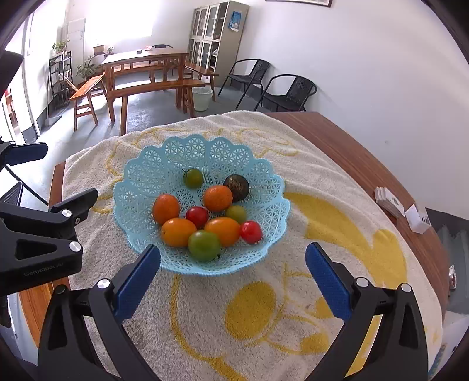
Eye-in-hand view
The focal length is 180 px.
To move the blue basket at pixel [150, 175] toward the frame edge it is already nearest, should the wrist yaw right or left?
right
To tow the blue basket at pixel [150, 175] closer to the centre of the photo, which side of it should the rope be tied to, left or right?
right
